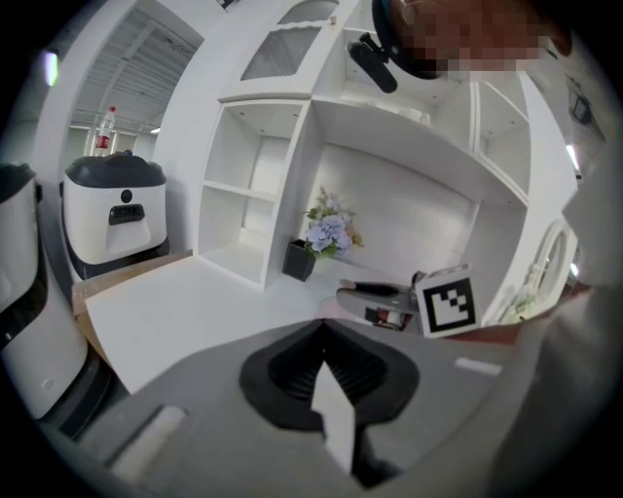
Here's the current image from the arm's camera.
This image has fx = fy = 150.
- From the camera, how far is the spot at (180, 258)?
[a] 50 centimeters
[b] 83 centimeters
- a
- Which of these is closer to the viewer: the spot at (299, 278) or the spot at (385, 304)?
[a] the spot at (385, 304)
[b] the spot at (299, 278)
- a
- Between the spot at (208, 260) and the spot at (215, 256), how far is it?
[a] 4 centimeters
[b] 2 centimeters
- a
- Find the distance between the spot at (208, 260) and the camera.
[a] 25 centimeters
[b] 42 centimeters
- b
